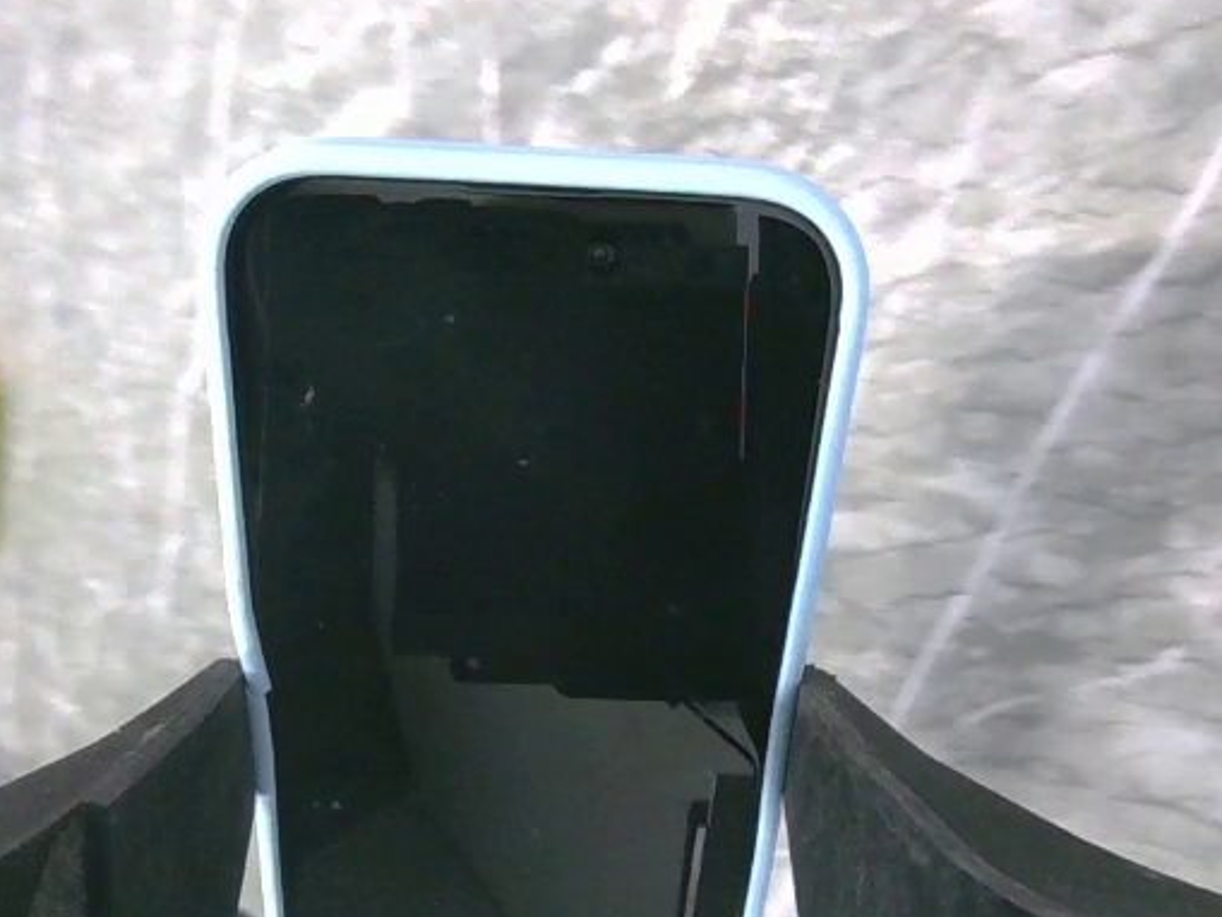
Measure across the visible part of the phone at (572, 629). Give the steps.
Real span ≈ 7.1 cm
Opposite edges: (232, 610), (805, 643)
Span in the image = √((805 - 232)² + (643 - 610)²) = 574 px
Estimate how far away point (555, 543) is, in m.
0.13
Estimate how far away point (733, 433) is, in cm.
11.9
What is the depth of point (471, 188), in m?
0.11
